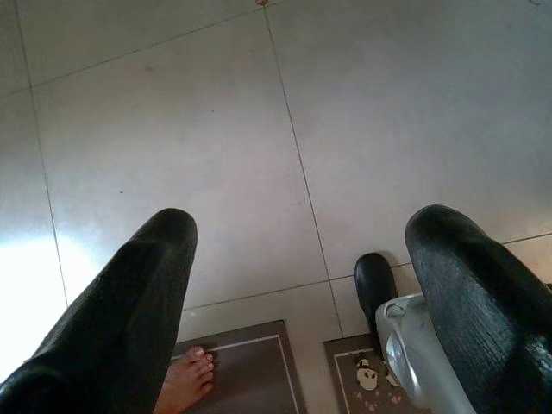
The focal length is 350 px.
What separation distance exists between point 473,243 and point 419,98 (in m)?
0.648

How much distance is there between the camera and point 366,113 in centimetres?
66.2

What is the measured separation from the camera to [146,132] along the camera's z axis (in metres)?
0.732

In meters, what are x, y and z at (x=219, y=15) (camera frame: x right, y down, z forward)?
(-0.124, -0.394, 0.723)

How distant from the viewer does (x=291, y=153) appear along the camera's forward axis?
2.228ft

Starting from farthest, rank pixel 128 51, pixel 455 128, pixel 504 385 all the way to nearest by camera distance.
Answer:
pixel 128 51 → pixel 455 128 → pixel 504 385

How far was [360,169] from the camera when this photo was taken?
0.658m

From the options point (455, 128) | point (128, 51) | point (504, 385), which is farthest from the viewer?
point (128, 51)

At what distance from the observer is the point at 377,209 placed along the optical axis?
2.130 feet

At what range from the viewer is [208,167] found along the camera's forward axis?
0.702 metres

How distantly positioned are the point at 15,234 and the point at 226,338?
0.526 meters

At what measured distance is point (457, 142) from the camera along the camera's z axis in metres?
0.637

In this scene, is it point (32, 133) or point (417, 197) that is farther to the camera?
point (32, 133)

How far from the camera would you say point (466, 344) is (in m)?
0.072

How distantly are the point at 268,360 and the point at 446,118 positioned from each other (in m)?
0.556

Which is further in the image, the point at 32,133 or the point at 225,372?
the point at 32,133

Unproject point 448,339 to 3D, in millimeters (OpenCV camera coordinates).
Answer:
(39, 31, 80)

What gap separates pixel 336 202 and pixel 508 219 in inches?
11.99

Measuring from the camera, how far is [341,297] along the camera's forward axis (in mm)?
649

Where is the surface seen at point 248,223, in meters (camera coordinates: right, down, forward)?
(-0.059, 0.034, 0.683)

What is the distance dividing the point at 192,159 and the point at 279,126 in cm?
18.6

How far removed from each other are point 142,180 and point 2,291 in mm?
402

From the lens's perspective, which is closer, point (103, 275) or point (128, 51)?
point (103, 275)
